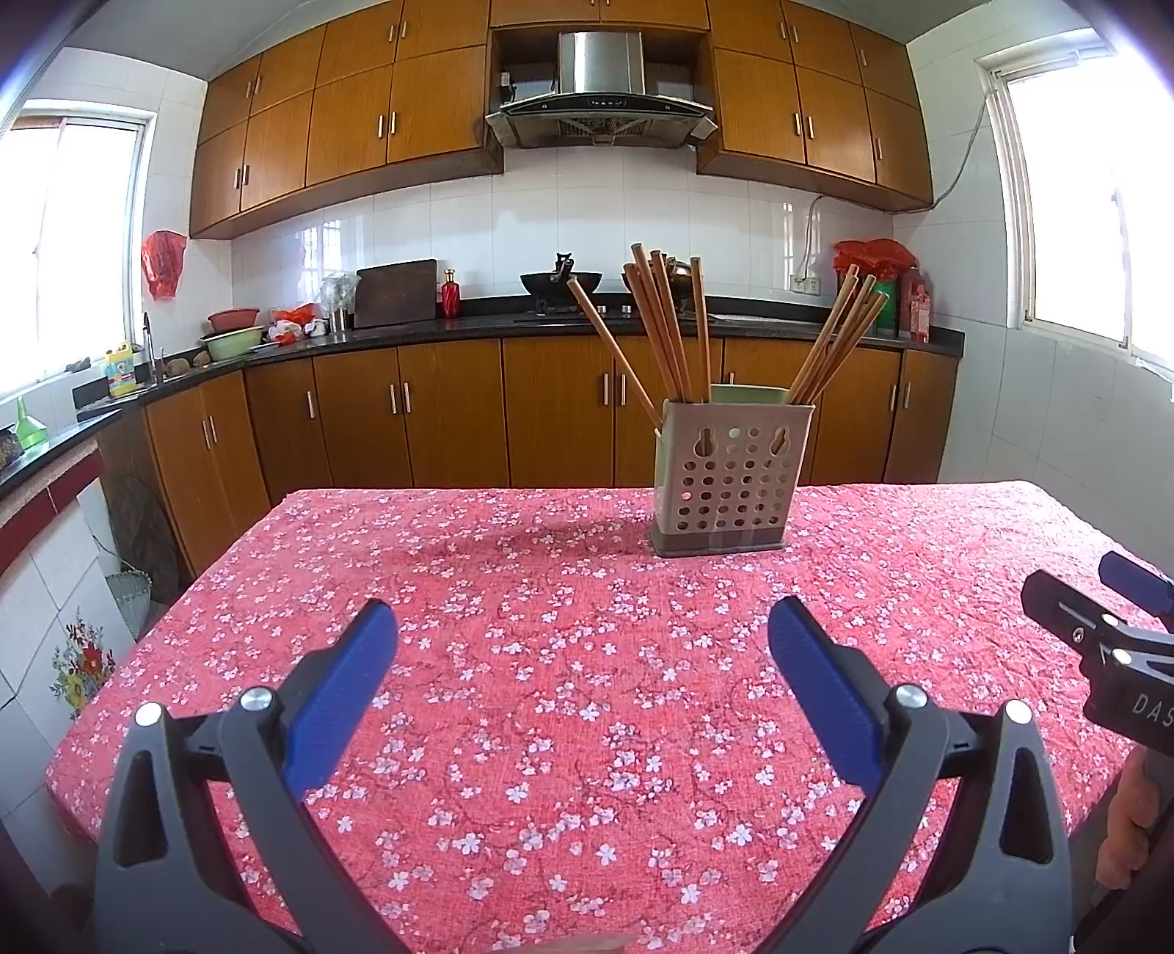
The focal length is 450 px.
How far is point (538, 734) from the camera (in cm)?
21.7
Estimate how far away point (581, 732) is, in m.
0.22
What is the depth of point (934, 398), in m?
1.44
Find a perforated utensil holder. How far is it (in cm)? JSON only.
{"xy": [727, 455], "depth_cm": 34.9}
